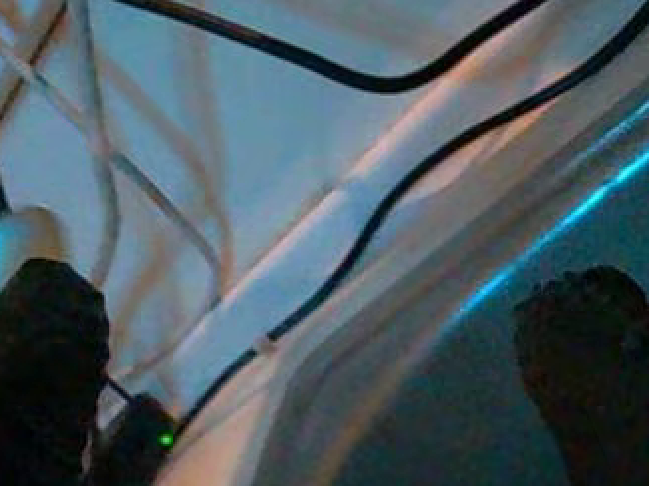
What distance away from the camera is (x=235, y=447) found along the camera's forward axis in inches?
15.02

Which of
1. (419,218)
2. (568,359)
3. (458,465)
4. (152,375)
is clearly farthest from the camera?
(152,375)

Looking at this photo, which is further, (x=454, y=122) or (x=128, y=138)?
(x=128, y=138)

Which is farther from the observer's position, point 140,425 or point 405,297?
point 140,425

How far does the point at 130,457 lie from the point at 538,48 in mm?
321

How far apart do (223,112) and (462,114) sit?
12.0cm

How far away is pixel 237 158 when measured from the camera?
0.41 m

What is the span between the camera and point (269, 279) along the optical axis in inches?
17.19

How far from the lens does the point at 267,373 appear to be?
0.42 m

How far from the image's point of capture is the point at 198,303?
46.7 cm

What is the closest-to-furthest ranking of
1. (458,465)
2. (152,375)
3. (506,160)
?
1. (458,465)
2. (506,160)
3. (152,375)

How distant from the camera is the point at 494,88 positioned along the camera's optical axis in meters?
0.35

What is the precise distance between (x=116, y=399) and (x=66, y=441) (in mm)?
436

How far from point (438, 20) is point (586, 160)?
10.8 cm

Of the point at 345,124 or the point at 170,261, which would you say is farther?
the point at 170,261

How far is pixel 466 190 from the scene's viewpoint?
13.93 inches

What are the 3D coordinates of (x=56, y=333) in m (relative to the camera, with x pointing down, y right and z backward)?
(0.010, -0.030, -0.085)

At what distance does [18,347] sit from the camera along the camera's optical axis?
80mm

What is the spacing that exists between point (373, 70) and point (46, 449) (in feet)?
1.03

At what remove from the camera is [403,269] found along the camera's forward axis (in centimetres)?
35.1

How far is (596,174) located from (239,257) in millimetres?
223

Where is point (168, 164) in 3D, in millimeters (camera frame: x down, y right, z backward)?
(-43, -85, -422)

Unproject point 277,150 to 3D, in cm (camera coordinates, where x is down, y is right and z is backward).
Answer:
(-4.8, -2.5, -40.4)
